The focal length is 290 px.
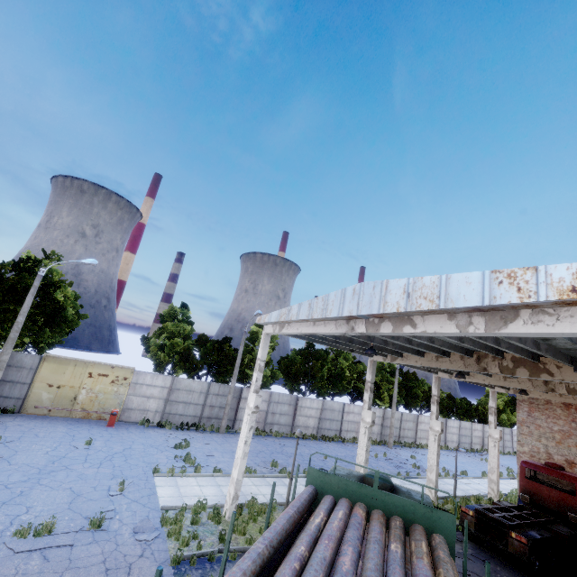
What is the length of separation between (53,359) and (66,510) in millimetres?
13356

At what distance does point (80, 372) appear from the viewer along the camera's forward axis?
2066cm

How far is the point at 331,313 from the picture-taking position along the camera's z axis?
29.3 feet

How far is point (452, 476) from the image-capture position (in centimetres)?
2441

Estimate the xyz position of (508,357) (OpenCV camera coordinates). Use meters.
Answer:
(8.35, 2.62, 10.97)

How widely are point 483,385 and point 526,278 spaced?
21.6 m

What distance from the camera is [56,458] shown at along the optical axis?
13.8 m

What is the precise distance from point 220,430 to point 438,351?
18878mm

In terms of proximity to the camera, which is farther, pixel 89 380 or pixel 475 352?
pixel 89 380

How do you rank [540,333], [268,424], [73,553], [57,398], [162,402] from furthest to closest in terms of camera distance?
[268,424]
[162,402]
[57,398]
[73,553]
[540,333]

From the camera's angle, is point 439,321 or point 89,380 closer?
point 439,321

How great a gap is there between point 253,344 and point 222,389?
7.01 meters

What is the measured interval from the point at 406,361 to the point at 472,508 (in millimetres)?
7820

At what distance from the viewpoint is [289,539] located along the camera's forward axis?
5348 millimetres

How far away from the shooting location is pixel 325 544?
472cm

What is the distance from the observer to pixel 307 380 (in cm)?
3150

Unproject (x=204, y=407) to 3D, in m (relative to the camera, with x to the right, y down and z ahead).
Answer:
(-7.09, 9.98, 24.28)

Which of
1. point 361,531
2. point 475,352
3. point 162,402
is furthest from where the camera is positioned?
point 162,402

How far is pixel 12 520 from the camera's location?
913 cm

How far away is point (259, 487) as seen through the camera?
15.2 meters

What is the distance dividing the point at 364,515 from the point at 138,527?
8.53 meters

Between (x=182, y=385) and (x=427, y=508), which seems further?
(x=182, y=385)

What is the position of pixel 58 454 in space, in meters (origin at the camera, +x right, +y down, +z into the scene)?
(-11.35, 8.19, 14.21)
